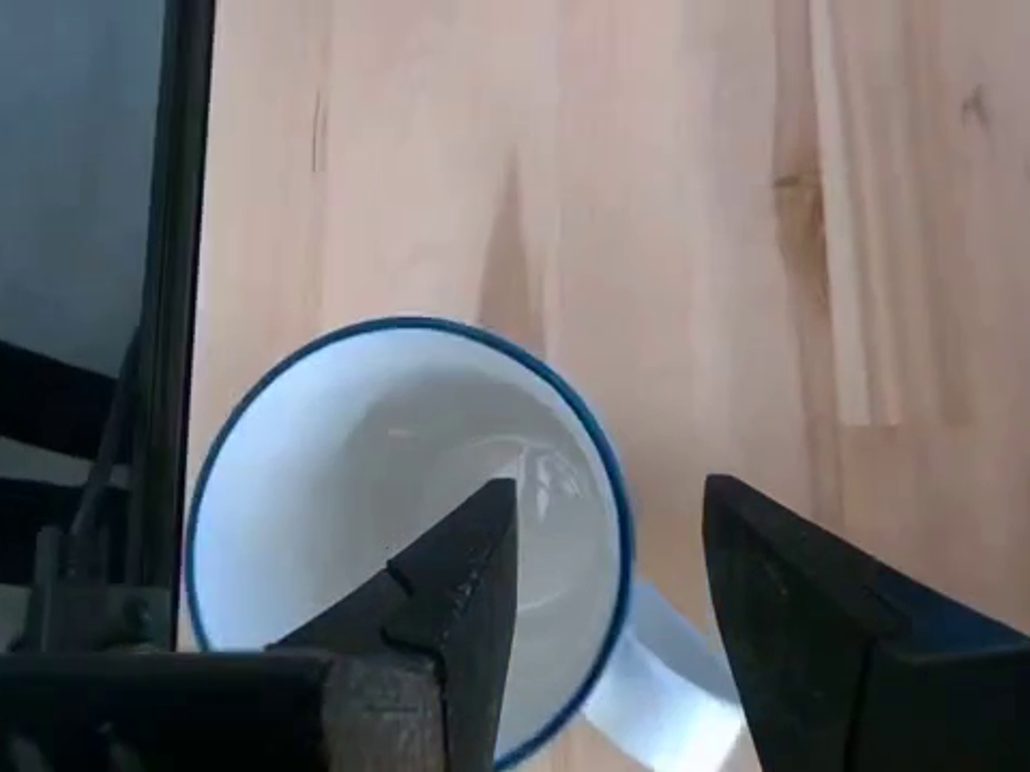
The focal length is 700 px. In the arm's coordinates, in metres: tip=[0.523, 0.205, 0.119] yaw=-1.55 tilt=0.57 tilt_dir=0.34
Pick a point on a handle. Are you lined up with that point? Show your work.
Handle: at (674, 646)
Where the gripper would land: (622, 505)
Gap right in the picture ≈ 0.008 m
Gap up in the picture ≈ -0.025 m
Picture right, in the arm's axes = (cos(yaw), sin(yaw)) = (cos(-1.55), sin(-1.55)) = (0.021, -1.000)
Picture up, in the arm's axes = (-sin(yaw), cos(yaw)) = (1.000, 0.021)
Move = gap right × picture right + gap up × picture up = 0.008 × (0.021, -1.000) + (-0.025) × (1.000, 0.021) = (-0.025, -0.009) m
Target = tip + move = (0.523, 0.205) + (-0.025, -0.009) = (0.498, 0.196) m
Distance to move = √((-0.025)² + (-0.009)²) = 0.027 m
Lined up (within 0.02 m)? 0.027 ≥ 0.02, so no
